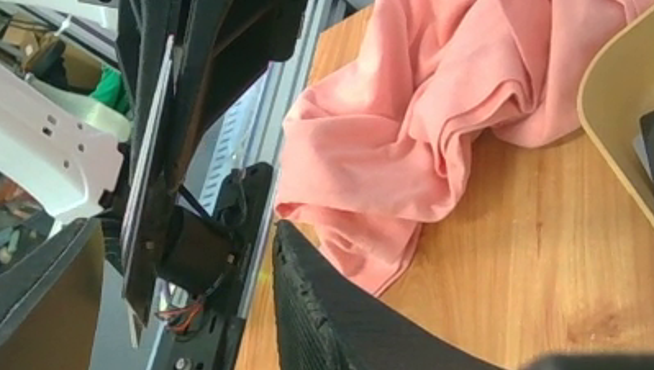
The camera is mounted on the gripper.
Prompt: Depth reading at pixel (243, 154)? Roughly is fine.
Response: 69 centimetres

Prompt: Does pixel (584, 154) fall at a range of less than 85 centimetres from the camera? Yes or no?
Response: yes

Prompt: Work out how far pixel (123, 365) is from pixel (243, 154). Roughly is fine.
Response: 24 centimetres

